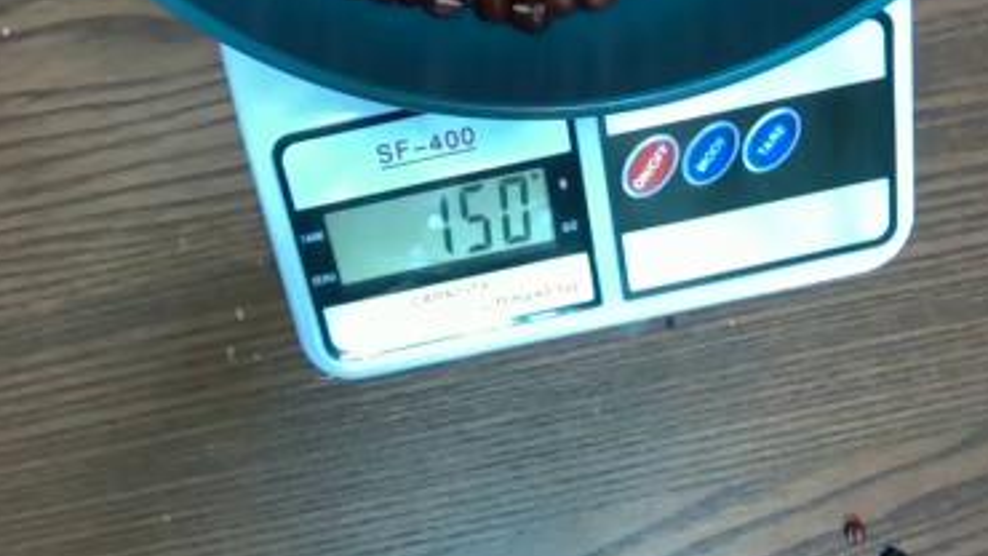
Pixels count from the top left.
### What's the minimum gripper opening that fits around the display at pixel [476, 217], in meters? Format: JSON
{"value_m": 0.018}

